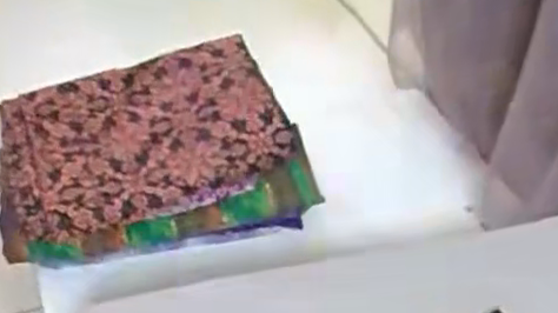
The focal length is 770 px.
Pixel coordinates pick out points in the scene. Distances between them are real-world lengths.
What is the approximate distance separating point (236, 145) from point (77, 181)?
0.489 feet

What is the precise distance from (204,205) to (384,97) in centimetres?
38.7

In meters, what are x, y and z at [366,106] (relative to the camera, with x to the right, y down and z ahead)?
(0.118, -0.068, 1.068)

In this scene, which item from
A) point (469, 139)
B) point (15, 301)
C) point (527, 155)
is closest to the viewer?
point (527, 155)

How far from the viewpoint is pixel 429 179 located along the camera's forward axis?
1.049 meters

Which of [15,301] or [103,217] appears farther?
[15,301]

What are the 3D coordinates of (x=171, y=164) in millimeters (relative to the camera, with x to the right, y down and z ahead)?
(-99, 7, 703)

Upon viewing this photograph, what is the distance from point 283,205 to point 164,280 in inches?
6.08

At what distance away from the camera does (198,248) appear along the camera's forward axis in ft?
2.572

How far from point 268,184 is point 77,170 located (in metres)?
0.180

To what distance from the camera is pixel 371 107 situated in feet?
3.479

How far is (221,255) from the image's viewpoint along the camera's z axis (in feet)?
2.612

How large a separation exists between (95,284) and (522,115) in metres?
0.455

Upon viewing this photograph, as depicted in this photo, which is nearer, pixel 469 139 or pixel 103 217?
pixel 103 217

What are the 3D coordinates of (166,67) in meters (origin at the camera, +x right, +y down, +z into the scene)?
(-0.116, -0.092, 0.790)

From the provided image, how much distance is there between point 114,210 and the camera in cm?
67.7

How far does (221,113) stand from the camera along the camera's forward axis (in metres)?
0.721

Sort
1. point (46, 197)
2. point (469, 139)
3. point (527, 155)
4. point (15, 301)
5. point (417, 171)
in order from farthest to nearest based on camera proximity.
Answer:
point (15, 301), point (417, 171), point (469, 139), point (527, 155), point (46, 197)

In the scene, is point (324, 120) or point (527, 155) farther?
point (324, 120)

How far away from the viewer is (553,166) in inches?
26.80

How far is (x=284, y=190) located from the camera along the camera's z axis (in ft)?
2.434

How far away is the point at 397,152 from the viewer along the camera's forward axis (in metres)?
1.070

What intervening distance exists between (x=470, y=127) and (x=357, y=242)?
0.258m
